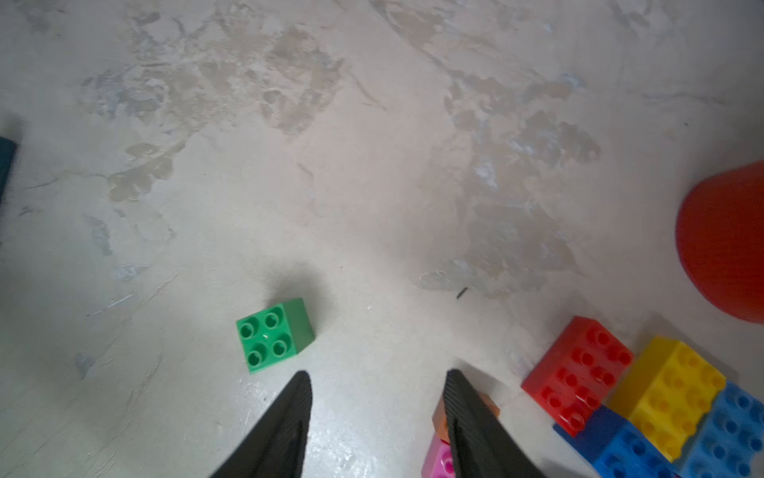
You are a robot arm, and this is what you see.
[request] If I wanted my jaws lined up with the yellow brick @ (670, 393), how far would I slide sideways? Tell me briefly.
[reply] Estimate: 18.4 cm to the right.
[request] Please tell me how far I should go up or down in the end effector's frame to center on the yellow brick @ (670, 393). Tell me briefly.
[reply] Estimate: 7.1 cm down.
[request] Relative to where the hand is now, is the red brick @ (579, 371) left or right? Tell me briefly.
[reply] Should be right.
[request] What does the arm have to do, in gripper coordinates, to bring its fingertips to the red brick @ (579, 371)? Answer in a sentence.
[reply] Move the gripper 13.0 cm to the right, 6.3 cm down and 5.8 cm forward.
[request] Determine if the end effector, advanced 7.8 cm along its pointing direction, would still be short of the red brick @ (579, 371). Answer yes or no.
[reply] No.
